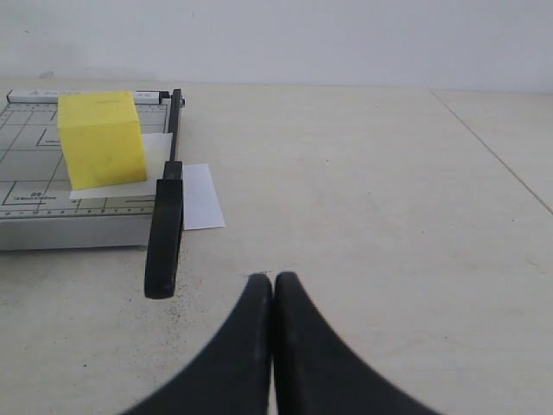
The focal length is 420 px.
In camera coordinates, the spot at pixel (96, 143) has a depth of 345 mm.
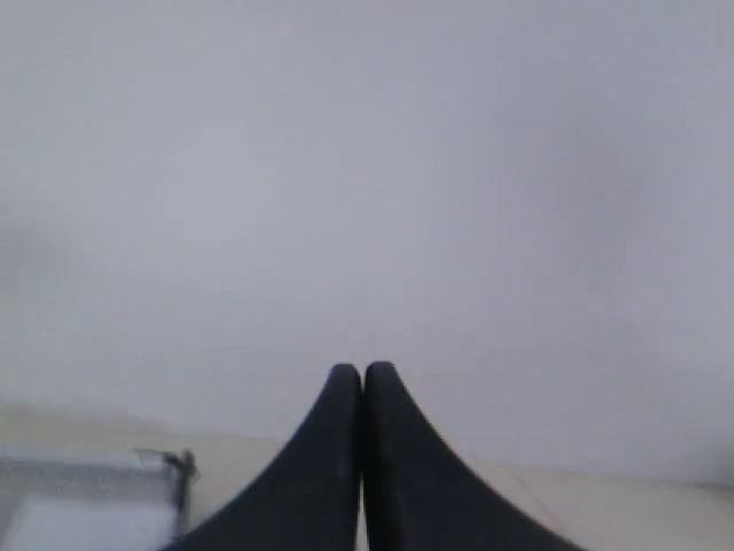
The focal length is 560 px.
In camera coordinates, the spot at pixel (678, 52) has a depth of 680 mm.
